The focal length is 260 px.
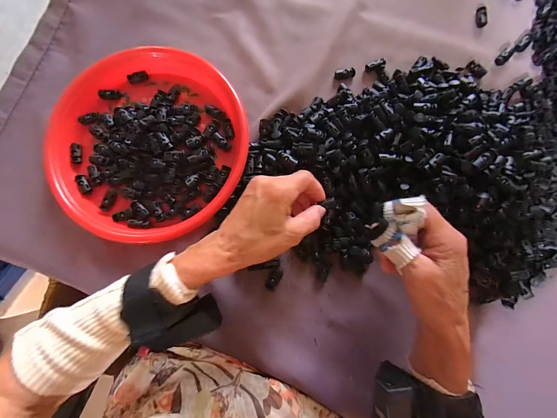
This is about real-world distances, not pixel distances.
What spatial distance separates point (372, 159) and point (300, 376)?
275mm

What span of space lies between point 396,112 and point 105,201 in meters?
0.390

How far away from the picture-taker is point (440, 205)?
12.01 inches

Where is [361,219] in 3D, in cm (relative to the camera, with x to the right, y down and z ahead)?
(10.0, 1.3, 31.7)

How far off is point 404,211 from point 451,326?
10.6 centimetres

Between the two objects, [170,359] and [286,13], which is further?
[286,13]

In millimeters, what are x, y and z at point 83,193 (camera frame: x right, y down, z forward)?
(-258, -20, 345)

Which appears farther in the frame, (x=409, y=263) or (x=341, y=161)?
(x=341, y=161)

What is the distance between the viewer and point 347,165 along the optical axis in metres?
0.317

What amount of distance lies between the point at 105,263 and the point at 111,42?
12.30 inches

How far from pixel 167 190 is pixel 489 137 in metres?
0.393

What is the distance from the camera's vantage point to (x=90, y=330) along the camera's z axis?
212 mm

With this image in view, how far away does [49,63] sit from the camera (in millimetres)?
374

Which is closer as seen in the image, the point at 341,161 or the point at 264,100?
the point at 341,161

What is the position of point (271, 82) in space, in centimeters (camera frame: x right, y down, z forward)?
(-1.0, -17.9, 36.7)

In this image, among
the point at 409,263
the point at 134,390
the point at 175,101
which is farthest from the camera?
the point at 175,101

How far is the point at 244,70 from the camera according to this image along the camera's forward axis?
37.6 centimetres

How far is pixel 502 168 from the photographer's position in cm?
29.1

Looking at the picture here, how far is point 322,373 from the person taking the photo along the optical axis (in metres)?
0.319

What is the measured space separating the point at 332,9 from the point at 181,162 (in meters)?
0.308

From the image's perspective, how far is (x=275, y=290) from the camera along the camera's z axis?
0.336 meters

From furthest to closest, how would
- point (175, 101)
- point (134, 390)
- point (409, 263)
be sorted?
1. point (175, 101)
2. point (134, 390)
3. point (409, 263)

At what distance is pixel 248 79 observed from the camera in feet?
1.223
